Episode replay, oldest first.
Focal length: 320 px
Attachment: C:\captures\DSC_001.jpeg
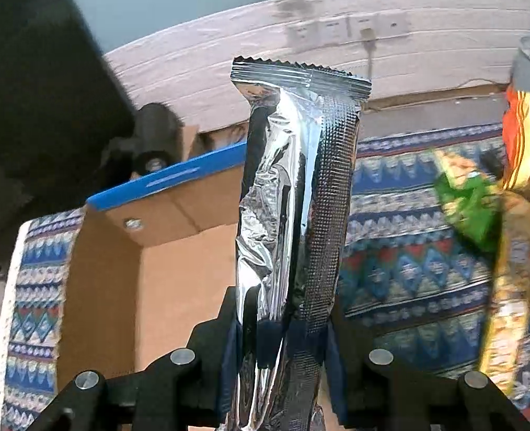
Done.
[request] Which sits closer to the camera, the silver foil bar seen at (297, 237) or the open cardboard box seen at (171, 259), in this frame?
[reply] The silver foil bar
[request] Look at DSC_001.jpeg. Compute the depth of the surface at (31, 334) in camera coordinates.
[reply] 372 mm
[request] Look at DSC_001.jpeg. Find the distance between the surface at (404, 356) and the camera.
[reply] 246 mm
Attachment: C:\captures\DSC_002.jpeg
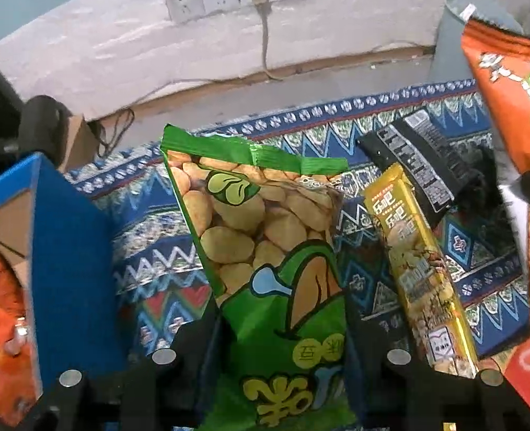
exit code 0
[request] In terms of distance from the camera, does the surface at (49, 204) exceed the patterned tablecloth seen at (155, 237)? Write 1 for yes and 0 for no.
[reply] 0
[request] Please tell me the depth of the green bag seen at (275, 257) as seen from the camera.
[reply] 96 mm
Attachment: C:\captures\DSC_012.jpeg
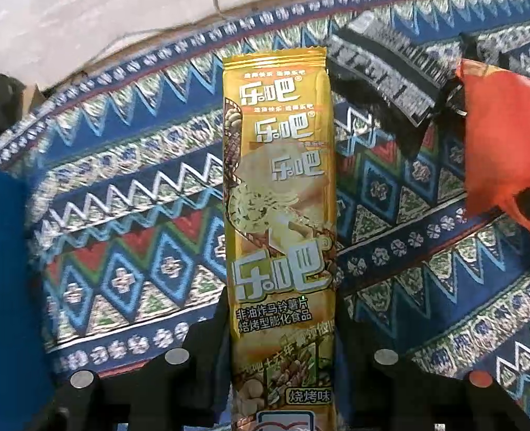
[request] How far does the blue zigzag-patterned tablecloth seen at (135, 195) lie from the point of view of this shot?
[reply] 196 mm
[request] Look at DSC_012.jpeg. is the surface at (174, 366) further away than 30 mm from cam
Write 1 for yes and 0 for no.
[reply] 1
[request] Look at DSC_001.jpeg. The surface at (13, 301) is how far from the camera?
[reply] 401 mm
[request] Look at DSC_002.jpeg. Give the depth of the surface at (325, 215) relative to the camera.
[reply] 110 mm
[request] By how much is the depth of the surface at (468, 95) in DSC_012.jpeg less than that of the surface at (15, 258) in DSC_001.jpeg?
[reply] 330 mm
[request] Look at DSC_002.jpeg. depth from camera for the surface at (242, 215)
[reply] 102 mm
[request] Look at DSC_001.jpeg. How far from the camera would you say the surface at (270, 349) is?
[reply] 93 mm
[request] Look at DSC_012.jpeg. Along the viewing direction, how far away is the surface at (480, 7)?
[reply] 220 mm
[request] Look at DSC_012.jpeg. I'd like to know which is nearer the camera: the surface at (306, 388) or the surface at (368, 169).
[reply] The surface at (306, 388)
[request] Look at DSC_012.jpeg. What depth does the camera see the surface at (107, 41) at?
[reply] 684 mm
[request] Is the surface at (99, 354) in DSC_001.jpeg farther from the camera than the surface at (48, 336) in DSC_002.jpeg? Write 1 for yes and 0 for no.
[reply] 1
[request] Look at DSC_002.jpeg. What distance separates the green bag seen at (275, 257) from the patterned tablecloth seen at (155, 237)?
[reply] 184 mm
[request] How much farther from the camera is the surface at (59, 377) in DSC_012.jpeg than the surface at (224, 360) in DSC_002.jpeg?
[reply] 70 mm
